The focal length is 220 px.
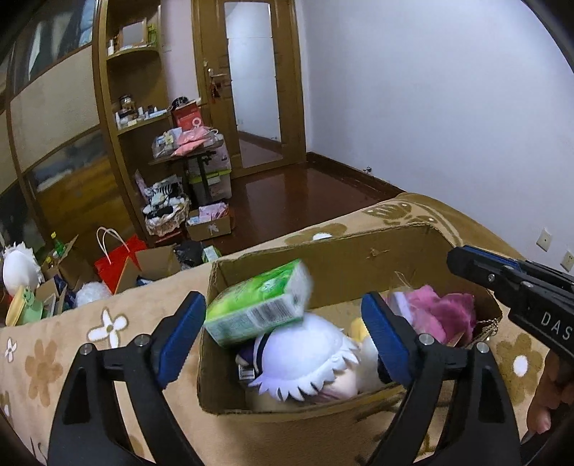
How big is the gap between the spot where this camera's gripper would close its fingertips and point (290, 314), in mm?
16

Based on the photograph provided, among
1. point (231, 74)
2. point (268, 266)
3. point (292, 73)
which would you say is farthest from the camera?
point (292, 73)

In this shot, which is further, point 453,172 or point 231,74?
point 231,74

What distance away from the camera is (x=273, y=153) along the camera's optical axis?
6.570 ft

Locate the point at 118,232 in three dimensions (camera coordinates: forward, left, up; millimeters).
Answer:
(1048, 980, 13)

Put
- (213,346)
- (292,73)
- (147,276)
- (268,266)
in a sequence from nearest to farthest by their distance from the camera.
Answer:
(213,346) → (268,266) → (147,276) → (292,73)

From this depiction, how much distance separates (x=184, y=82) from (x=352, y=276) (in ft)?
5.74

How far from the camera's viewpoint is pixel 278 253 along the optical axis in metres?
0.21

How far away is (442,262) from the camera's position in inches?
7.84

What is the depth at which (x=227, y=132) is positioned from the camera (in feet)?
5.38

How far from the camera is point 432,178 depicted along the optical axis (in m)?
1.05

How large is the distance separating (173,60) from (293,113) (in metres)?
1.15

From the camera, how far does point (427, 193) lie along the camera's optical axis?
1124mm

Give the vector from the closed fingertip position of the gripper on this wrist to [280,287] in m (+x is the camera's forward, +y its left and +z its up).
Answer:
(0.003, 0.002, 0.002)

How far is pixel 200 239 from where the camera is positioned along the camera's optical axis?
1124 millimetres

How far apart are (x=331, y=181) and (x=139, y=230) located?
1.44 m

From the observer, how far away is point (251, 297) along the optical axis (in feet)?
0.46

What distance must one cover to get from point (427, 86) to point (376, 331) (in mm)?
1336

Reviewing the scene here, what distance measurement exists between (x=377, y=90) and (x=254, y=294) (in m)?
1.52

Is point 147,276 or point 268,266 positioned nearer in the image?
point 268,266

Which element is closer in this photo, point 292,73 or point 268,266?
point 268,266

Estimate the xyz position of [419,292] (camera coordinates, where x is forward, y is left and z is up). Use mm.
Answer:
(188, -137, -59)

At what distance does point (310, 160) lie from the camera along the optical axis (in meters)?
2.12

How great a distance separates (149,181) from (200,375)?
54.68 inches

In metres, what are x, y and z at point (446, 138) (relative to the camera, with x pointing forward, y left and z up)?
(0.865, -0.870, 0.515)

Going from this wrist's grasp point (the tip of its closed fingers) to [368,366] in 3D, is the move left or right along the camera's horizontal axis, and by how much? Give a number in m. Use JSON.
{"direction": "right", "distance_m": 0.063}

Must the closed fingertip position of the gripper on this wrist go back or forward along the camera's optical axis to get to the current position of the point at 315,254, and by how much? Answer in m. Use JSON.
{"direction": "forward", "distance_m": 0.088}
